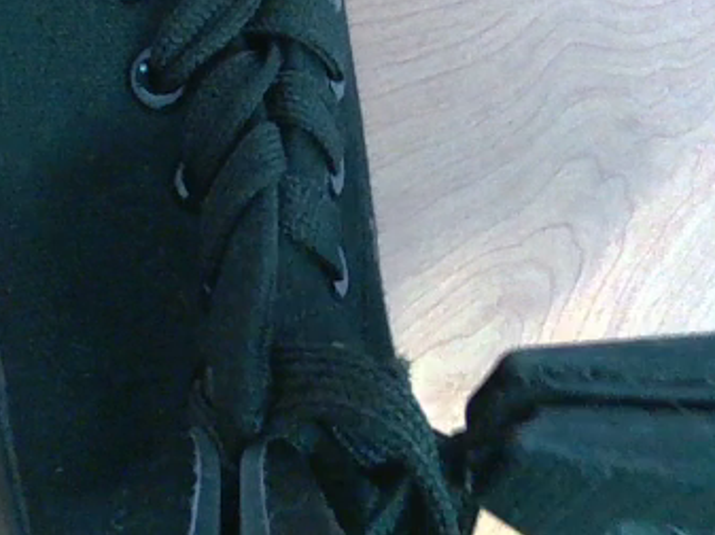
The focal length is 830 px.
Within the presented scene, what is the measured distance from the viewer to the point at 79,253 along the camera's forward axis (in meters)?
0.113

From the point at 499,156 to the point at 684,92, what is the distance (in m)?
0.216

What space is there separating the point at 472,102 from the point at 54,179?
0.184 meters

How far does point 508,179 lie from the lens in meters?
0.286

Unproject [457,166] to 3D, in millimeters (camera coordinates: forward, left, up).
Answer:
(260, -30, 31)

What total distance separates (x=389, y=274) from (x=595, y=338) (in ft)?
0.424

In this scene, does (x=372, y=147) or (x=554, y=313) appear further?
(x=554, y=313)

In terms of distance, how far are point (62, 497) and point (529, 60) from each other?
0.245m

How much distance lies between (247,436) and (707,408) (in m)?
0.052

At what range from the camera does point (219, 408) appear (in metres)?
0.096

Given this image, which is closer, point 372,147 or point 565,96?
point 372,147

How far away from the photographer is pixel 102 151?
0.114m

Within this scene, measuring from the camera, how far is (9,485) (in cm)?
11.1

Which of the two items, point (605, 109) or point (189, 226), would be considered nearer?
point (189, 226)

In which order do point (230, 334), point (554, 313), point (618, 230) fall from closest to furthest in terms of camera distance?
1. point (230, 334)
2. point (554, 313)
3. point (618, 230)

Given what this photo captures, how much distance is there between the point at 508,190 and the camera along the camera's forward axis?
28.5 centimetres

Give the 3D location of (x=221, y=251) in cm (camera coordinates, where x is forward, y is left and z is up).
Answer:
(10.9, 1.8, 0.2)

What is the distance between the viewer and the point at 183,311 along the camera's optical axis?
121 millimetres

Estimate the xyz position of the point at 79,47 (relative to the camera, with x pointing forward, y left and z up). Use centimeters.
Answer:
(11.1, 3.9, 3.1)

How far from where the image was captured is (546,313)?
296mm

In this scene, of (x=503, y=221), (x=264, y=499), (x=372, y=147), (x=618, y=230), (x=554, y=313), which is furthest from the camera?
(x=618, y=230)

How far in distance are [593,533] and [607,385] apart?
0.016 m

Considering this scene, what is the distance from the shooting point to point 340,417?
9.7cm
